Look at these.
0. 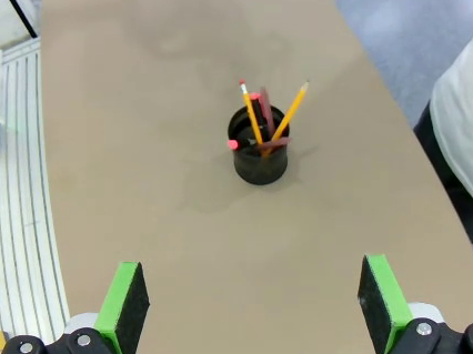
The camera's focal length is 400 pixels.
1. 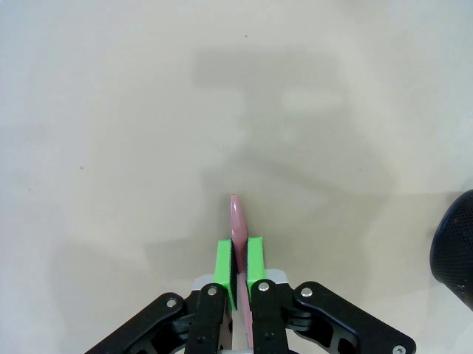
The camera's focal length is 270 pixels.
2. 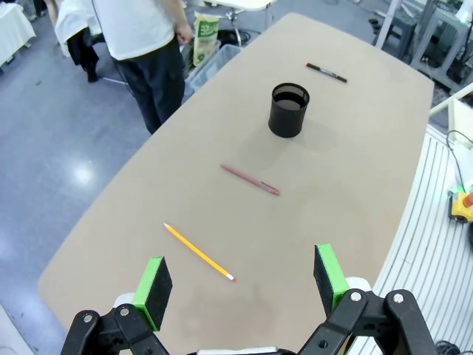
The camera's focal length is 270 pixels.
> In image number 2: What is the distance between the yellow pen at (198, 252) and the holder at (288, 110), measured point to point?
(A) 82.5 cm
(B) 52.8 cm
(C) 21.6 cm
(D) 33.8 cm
(D) 33.8 cm
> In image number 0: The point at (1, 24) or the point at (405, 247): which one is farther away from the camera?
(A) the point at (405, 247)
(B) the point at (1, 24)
(B) the point at (1, 24)
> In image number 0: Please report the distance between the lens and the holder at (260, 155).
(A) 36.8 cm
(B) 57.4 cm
(B) 57.4 cm
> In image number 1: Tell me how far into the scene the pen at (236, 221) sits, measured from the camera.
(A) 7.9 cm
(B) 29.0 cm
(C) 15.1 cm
(C) 15.1 cm
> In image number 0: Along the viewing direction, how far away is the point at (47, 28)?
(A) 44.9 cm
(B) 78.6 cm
(B) 78.6 cm
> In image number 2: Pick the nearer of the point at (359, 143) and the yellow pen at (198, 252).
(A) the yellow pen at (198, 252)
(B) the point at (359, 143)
(A) the yellow pen at (198, 252)
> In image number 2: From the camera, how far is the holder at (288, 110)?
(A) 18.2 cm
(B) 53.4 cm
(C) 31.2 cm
(B) 53.4 cm
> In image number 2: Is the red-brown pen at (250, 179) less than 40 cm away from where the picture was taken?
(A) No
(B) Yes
(A) No
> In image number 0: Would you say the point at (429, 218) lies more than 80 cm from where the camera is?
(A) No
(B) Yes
(A) No
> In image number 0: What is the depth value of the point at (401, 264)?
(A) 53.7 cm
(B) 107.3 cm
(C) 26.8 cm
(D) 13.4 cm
(A) 53.7 cm
